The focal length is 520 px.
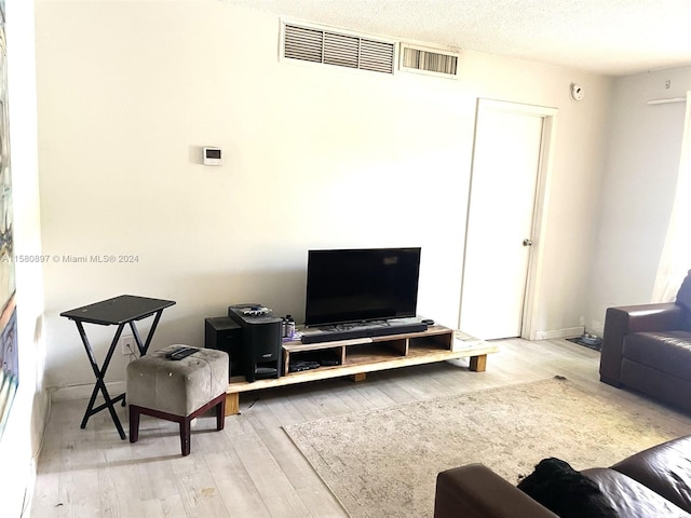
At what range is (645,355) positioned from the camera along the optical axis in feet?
11.7

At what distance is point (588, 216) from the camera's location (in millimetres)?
5062

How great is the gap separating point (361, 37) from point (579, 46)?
168cm

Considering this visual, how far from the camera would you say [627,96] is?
4.82 metres

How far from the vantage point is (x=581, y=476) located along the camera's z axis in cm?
137

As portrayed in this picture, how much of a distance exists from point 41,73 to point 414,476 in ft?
9.69

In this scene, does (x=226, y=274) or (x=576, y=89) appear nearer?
(x=226, y=274)

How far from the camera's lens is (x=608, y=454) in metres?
2.81

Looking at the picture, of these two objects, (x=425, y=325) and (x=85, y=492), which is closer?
(x=85, y=492)

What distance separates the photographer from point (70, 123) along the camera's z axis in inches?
118

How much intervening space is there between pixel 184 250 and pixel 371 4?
1.96m

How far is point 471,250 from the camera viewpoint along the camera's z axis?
4.47 m

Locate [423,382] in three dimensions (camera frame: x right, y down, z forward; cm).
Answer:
(57, 90, 375)

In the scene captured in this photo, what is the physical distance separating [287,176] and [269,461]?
1909mm

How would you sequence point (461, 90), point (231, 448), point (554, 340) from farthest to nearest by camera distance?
point (554, 340) > point (461, 90) > point (231, 448)

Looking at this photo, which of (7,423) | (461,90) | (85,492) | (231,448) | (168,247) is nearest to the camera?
(7,423)

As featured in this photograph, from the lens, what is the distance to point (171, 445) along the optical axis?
2.72 metres

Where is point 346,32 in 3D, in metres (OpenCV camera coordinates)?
(0.00, -1.61, 3.67)

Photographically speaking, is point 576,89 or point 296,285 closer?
point 296,285

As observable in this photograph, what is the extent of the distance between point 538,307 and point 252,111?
3.21 meters

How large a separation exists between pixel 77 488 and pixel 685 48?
4781 mm

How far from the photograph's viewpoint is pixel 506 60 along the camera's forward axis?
4.33m

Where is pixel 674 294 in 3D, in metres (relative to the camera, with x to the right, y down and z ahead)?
(2.70, 0.29, 4.23)
